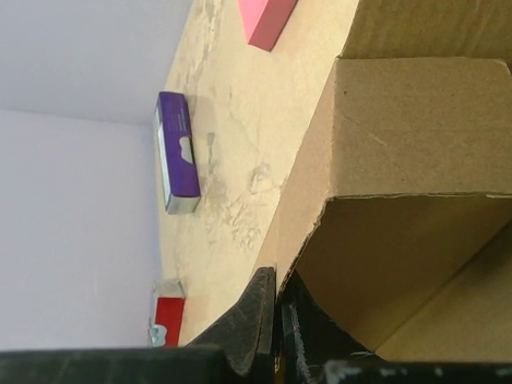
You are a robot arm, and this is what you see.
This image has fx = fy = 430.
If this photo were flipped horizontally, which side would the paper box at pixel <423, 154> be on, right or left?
Left
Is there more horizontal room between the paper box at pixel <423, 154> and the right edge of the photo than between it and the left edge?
No
